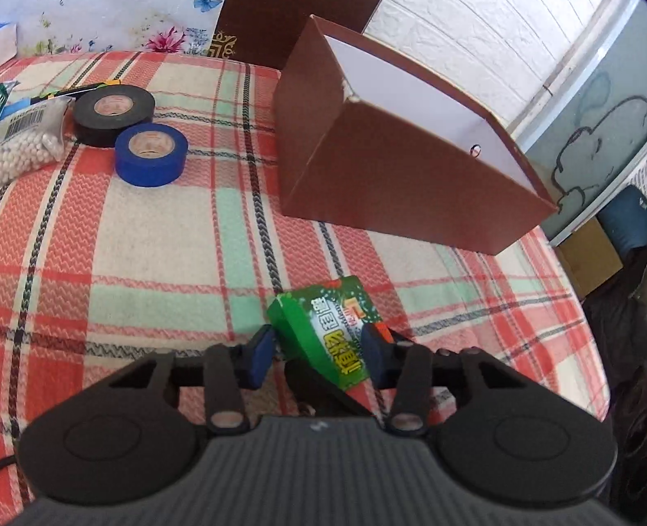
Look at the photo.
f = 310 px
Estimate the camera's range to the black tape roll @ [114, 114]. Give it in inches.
7.1
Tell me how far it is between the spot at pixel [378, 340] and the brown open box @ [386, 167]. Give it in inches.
4.6
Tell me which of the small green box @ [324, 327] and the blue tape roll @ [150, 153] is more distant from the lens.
blue tape roll
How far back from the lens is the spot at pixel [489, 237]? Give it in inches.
11.6
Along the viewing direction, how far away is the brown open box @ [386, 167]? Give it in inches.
7.4
